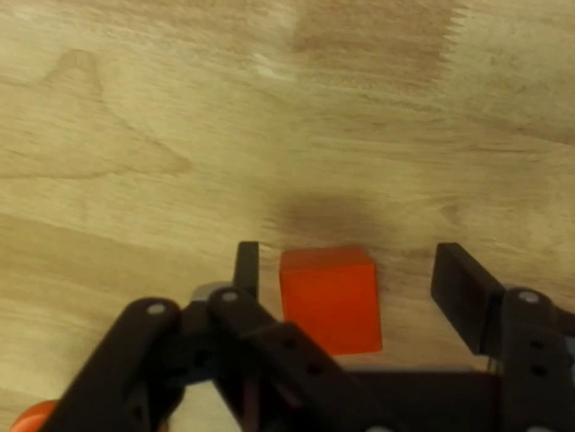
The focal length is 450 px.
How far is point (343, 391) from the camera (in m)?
0.08
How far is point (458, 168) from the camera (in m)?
0.17
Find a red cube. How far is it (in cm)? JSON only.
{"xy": [333, 307], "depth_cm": 15.4}
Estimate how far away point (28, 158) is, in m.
0.18
